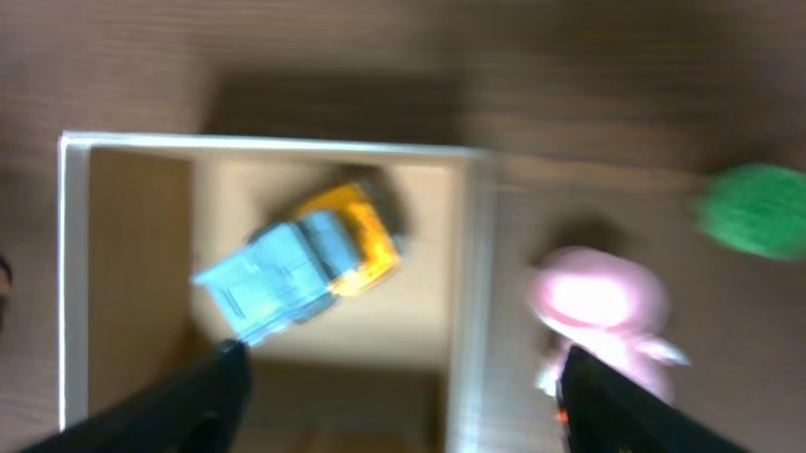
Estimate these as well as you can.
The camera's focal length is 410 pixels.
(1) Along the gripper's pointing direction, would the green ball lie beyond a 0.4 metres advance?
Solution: no
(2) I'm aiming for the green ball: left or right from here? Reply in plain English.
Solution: Hmm, right.
